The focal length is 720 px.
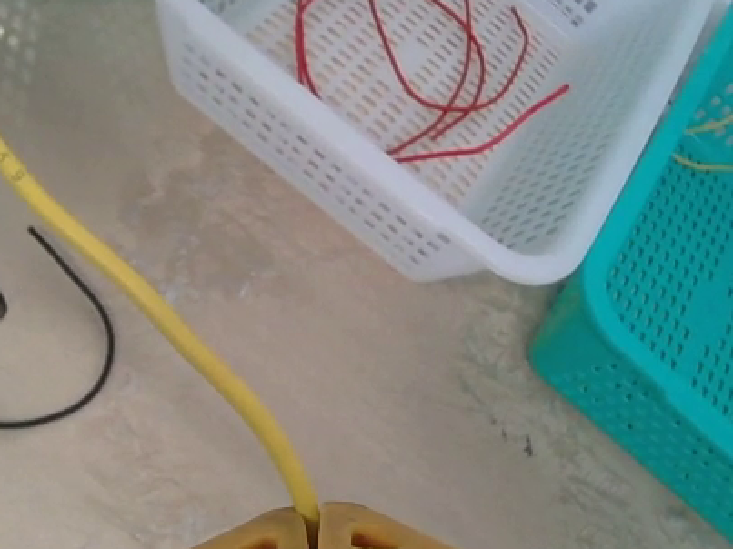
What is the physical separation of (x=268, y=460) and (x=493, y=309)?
0.17 m

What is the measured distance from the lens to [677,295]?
506 millimetres

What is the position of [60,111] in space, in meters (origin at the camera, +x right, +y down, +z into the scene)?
(-0.165, -0.088, 0.376)

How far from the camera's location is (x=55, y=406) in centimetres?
31.6

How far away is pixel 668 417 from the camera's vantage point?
0.36 meters

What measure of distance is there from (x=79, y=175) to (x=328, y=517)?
32.5 centimetres

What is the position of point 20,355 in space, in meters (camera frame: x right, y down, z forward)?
(-0.159, 0.037, 0.318)

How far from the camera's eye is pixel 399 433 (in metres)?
0.38

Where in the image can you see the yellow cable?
[10,171]

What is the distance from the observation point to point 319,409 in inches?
14.48

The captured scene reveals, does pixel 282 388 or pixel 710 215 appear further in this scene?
pixel 710 215

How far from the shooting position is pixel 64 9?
0.40m

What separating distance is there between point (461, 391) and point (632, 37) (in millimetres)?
280

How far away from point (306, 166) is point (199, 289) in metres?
0.09

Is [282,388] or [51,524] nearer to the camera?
[51,524]

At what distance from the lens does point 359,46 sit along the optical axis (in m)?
0.48

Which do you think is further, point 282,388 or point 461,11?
point 461,11

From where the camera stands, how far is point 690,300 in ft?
1.67
